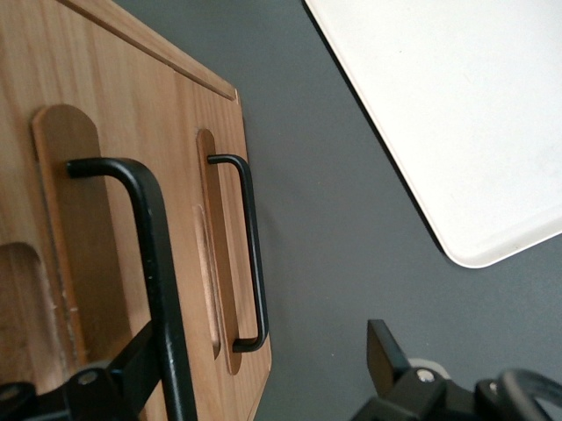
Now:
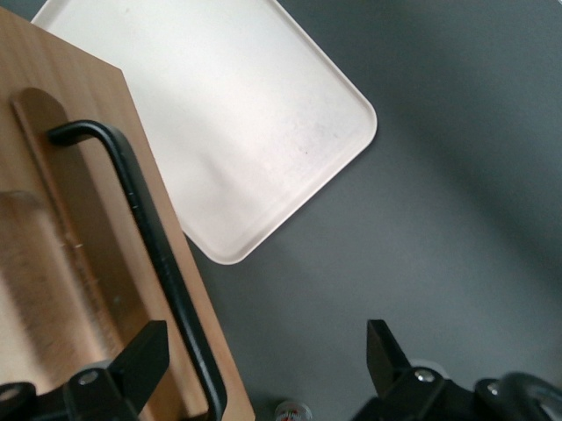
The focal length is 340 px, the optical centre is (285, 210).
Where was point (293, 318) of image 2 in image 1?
[515, 344]
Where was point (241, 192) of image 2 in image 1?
[506, 190]
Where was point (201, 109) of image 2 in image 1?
[491, 84]
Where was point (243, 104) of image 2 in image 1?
[546, 89]
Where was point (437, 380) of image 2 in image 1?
on the gripper
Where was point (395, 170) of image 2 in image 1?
out of view
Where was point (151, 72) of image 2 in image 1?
[443, 28]
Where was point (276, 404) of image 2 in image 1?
out of view
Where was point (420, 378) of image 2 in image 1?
on the gripper
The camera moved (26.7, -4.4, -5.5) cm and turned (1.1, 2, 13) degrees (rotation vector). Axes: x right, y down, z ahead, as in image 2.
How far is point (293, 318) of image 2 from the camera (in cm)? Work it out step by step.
Match in image 1: (515, 344)
Lens distortion: small
Without the rotation = (515, 344) rotated by (-1.1, -2, -13) degrees = (524, 295)
Parallax in x = 524 - 293 = 231 px
Pixels from centre = 524 - 285 = 239 px
Depth = (focal length * move right - pixels from centre * move ahead) / parallax = (340 * 26.7 - 239 * (-5.5)) / 231 = (9078 - (-1314.5)) / 231 = 10392.5 / 231 = 45.0 cm
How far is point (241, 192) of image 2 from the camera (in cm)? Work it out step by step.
Match in image 1: (506, 190)
Lens distortion: small
Without the rotation = (506, 190) rotated by (-1.1, -2, -13) degrees = (480, 150)
Parallax in x = 480 - 241 = 239 px
Pixels from centre = 480 - 285 = 195 px
Depth = (focal length * move right - pixels from centre * move ahead) / parallax = (340 * 26.7 - 195 * (-5.5)) / 239 = (9078 - (-1072.5)) / 239 = 10150.5 / 239 = 42.5 cm
